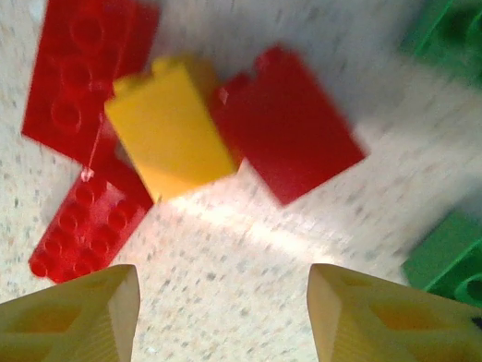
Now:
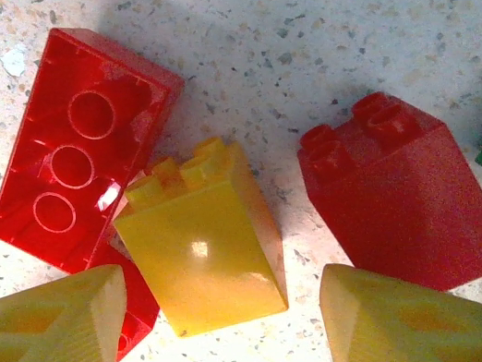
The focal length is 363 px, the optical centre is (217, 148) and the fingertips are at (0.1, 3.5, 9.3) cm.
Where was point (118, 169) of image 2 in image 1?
[109, 72]
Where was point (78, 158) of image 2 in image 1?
[79, 68]
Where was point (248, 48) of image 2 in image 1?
out of view
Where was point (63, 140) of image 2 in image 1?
[68, 56]
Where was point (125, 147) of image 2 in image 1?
[112, 54]
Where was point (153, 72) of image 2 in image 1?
out of view
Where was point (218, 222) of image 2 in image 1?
[178, 100]
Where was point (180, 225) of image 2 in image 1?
[152, 107]
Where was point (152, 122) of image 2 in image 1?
[129, 30]
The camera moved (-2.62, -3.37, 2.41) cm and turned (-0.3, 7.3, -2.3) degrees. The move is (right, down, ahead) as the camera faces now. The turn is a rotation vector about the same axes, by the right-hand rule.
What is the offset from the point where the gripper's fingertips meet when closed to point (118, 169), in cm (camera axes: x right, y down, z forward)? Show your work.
Same point in image 1: (109, 72)
Lens distortion: small
Without the rotation = (109, 72) rotated by (0.3, -7.3, 2.3) degrees = (60, 61)
Parallax in y = 61 - 169 = -108 px
Pixels from centre = 61 - 148 = -87 px
Depth = (focal length × move down - pixels from centre × move ahead) / parallax = (363 × (-3.37) - (-87) × 2.41) / (-108) = (-1223.31 - (-209.67)) / (-108) = -1013.64 / (-108) = 9.4 cm
Right of the camera = (x - centre x) × depth / focal length = (118 - 217) × 9.4 / 363 = -2.6 cm
Down from the camera = (y - centre y) × depth / focal length = (169 - 148) × 9.4 / 363 = 0.5 cm
From the fingertips = (right, down, depth) - fingertips = (-2.6, 0.5, 9.4) - (0.1, 3.5, 9.3) = (-2.7, -3.0, 0.1) cm
Between the fingers? no
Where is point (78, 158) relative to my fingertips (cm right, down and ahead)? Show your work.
Same point in image 1: (79, 68)
Lens distortion: small
Without the rotation = (79, 68) rotated by (0.3, -7.3, 2.3) degrees = (27, 54)
Parallax in y = 54 - 158 = -104 px
Pixels from centre = 54 - 148 = -94 px
Depth = (focal length × move down - pixels from centre × move ahead) / parallax = (363 × (-3.37) - (-94) × 2.41) / (-104) = (-1223.31 - (-226.54)) / (-104) = -996.77 / (-104) = 9.6 cm
Right of the camera = (x - centre x) × depth / focal length = (78 - 217) × 9.6 / 363 = -3.7 cm
Down from the camera = (y - centre y) × depth / focal length = (158 - 148) × 9.6 / 363 = 0.3 cm
From the fingertips = (right, down, depth) - fingertips = (-3.7, 0.3, 9.6) - (0.1, 3.5, 9.3) = (-3.8, -3.2, 0.3) cm
Between the fingers? no
